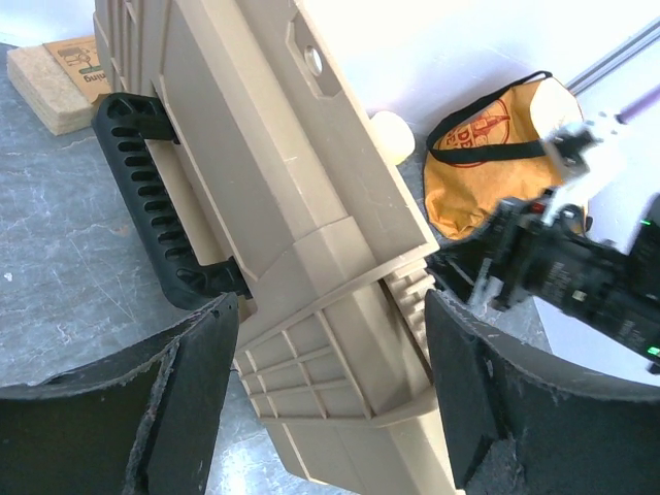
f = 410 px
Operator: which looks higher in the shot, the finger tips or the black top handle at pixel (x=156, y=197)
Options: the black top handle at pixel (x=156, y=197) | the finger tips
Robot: the black top handle at pixel (x=156, y=197)
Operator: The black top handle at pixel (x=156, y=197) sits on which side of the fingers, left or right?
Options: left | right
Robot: left
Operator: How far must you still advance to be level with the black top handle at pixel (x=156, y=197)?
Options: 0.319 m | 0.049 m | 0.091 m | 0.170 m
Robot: 0.091 m
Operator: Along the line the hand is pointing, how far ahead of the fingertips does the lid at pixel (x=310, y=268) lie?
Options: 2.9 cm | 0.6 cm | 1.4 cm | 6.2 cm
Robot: 2.9 cm
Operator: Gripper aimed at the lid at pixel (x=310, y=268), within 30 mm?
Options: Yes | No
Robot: Yes
